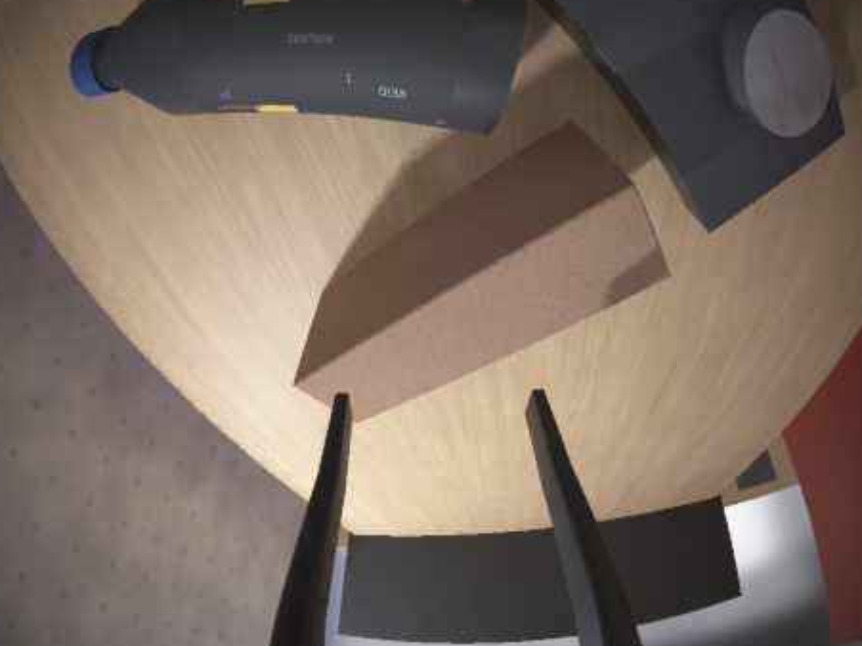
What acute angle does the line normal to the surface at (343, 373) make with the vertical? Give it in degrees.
0 degrees
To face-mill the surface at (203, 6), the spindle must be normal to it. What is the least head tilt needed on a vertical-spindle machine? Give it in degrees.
28 degrees
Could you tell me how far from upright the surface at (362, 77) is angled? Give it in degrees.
69 degrees
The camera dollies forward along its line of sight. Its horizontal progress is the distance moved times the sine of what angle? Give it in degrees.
45 degrees
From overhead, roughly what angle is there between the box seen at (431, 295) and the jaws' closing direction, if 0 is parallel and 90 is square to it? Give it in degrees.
41 degrees
